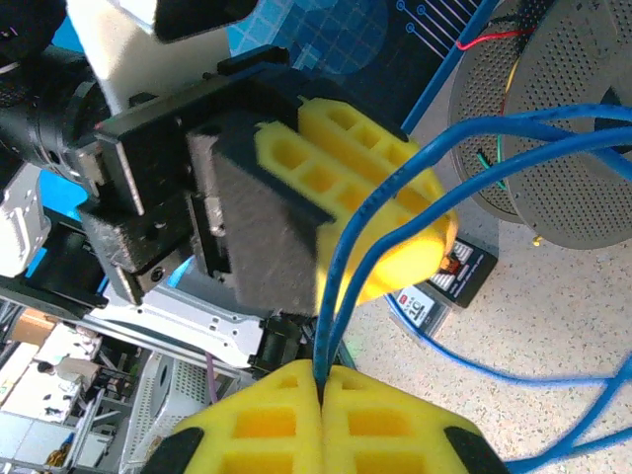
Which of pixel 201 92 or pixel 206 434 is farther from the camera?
pixel 201 92

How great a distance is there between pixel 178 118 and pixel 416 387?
42.0 cm

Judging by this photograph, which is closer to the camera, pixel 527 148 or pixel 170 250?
pixel 170 250

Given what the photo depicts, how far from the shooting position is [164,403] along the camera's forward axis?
843 mm

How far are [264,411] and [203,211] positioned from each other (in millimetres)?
75

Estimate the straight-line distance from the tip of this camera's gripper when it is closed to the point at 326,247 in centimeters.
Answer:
3.4

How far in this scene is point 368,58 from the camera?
28.90 inches

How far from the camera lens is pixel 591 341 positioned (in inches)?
12.23

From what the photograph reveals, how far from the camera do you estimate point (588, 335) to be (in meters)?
0.315

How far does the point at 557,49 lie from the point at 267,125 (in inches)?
8.47

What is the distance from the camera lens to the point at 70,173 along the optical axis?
0.513ft

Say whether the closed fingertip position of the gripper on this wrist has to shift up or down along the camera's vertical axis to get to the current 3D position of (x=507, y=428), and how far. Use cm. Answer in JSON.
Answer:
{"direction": "down", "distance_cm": 12.9}

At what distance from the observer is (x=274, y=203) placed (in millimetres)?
101

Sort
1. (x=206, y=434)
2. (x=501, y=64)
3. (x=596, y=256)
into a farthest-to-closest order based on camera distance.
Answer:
(x=596, y=256) > (x=501, y=64) > (x=206, y=434)

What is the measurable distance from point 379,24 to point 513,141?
0.580 metres

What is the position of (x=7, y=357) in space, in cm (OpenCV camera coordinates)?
(-273.5, 103.2, 337.5)

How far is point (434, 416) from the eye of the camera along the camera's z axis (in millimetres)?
66

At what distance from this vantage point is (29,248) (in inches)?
12.07

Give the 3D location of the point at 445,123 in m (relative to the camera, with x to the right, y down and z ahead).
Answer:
(0.214, -0.195, 0.642)

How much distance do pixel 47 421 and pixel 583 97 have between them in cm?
460.4

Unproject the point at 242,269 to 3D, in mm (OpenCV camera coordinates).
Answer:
(-24, 9, 124)

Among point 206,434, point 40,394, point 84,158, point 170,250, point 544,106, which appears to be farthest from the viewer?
point 40,394

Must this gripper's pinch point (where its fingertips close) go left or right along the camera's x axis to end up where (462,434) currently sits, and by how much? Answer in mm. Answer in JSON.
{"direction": "right", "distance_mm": 22}

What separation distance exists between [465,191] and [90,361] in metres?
4.350

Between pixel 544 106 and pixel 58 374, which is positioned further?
pixel 58 374

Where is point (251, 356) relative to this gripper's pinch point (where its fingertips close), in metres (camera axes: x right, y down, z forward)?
(-0.085, 0.112, 0.396)

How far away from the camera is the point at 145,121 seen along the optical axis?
9.8 cm
